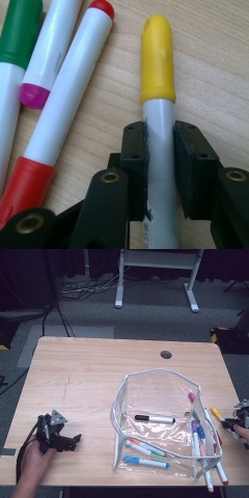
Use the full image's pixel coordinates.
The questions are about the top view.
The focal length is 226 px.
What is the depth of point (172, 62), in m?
0.10
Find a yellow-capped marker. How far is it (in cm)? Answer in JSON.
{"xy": [157, 73], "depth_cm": 9.0}
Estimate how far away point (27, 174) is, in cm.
9.6
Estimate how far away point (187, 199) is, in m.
0.07
